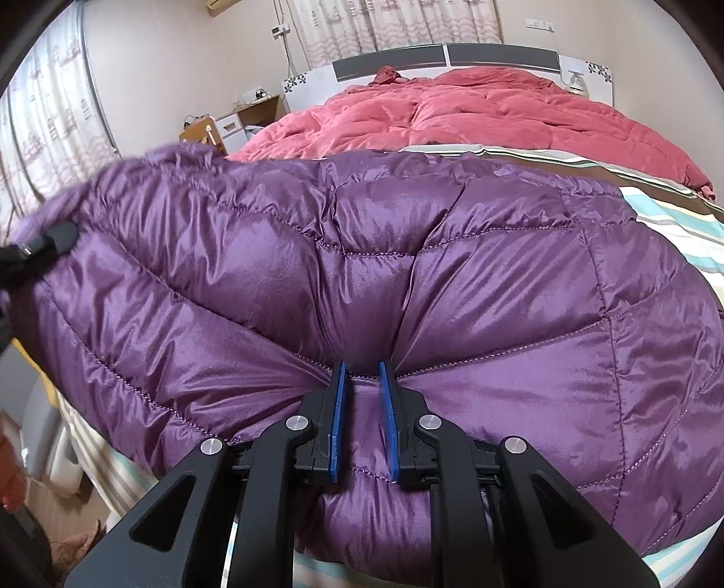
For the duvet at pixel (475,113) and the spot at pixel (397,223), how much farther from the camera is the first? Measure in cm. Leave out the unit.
41.8
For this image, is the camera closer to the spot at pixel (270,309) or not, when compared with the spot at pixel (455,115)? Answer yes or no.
Yes
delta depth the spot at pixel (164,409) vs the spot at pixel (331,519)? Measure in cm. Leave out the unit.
2.7
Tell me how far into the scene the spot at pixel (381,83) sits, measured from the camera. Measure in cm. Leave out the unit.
147.1
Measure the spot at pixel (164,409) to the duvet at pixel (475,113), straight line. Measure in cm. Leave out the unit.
80.8
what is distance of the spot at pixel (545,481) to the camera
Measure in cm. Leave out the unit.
5.0
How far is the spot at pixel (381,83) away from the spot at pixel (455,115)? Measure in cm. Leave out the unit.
140.1
